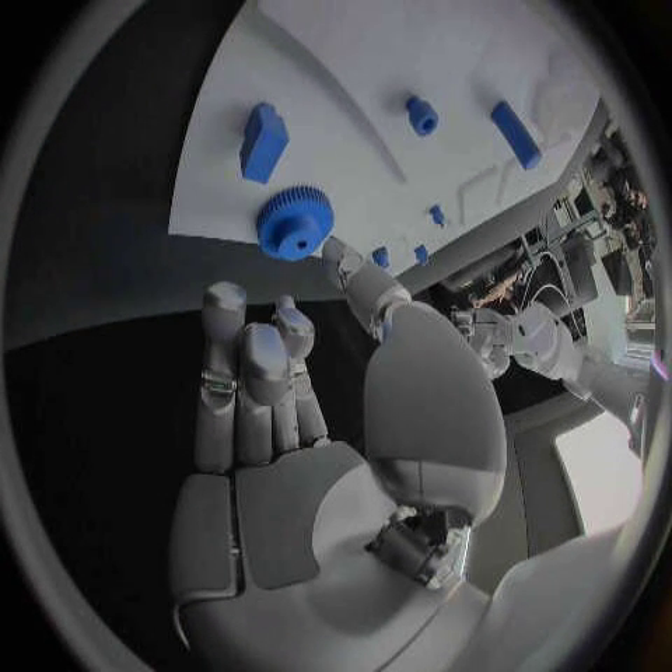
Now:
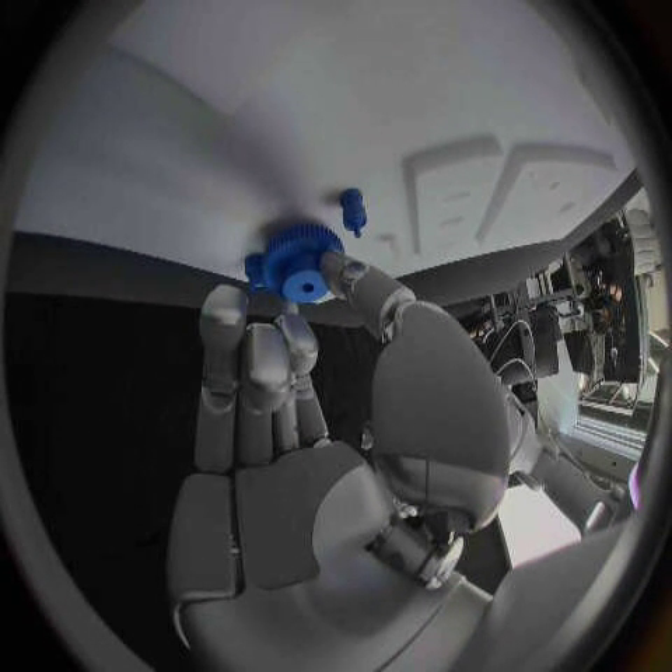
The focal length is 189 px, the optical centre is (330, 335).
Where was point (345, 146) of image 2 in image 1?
[437, 191]
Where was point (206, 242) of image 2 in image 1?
[359, 244]
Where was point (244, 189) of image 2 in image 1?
[393, 214]
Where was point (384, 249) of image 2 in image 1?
[444, 228]
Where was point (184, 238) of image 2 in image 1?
[349, 243]
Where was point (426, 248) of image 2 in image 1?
[467, 221]
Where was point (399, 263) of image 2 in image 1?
[451, 234]
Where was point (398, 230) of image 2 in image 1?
[452, 216]
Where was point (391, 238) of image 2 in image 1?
[448, 221]
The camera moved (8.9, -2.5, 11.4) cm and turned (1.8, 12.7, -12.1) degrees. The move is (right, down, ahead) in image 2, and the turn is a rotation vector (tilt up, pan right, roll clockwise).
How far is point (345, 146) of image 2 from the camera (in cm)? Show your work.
Match in image 1: (437, 191)
Lens distortion: too large to triangulate
Estimated depth: about 6.7 cm
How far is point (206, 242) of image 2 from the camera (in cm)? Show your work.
Match in image 1: (359, 244)
Lens distortion: too large to triangulate
Estimated depth: about 10.8 cm
